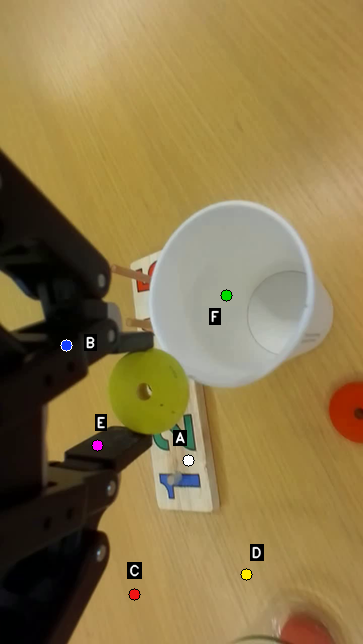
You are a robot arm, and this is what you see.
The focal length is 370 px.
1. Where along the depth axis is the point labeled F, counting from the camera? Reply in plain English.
Close to 251 mm.
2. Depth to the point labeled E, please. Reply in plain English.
Somewhere near 147 mm.
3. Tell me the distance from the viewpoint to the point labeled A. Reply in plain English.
293 mm from the camera.
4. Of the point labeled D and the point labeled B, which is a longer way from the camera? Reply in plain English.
Looks like the point labeled D.
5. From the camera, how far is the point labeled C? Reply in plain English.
I'd say 327 mm.
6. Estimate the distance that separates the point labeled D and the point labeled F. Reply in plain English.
~205 mm
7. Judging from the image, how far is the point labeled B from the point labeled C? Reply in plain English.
Roughly 330 mm in a straight line.
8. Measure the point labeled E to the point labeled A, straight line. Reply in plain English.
163 mm or so.
